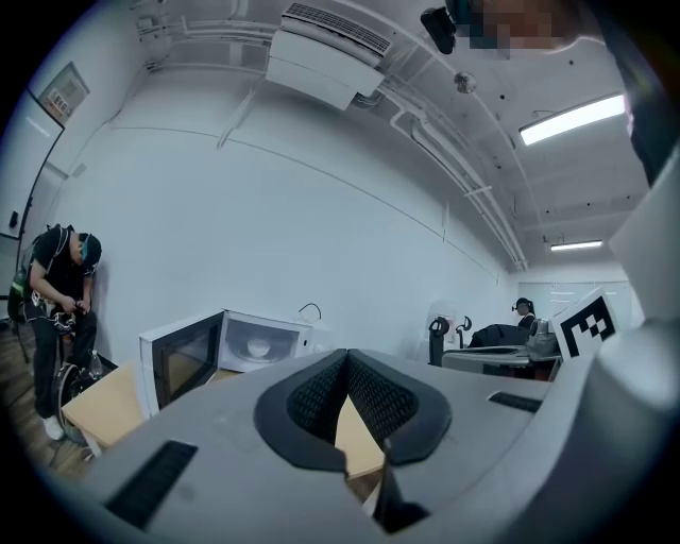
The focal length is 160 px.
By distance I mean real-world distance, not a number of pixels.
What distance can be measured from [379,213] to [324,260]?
720 millimetres

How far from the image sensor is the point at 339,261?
1244 millimetres

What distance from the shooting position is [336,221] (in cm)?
124.6

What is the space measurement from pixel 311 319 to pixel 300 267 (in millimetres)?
388

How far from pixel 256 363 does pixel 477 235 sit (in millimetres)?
3421

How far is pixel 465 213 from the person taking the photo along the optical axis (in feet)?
7.121

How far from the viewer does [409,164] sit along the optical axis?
5.485 feet

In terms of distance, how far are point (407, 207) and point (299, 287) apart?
1380 mm

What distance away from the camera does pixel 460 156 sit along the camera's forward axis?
1.198 m

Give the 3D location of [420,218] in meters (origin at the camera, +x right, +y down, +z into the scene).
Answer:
(0.887, -0.605, 1.667)

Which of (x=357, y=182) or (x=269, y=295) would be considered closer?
(x=269, y=295)

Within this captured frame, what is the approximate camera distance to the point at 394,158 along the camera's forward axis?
5.168 ft

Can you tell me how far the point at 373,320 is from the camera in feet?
4.449

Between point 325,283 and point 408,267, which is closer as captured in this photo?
point 325,283

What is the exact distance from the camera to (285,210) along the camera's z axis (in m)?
1.081

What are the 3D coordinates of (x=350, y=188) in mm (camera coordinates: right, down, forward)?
(71, -730, 1315)

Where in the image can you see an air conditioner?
(325, 53)
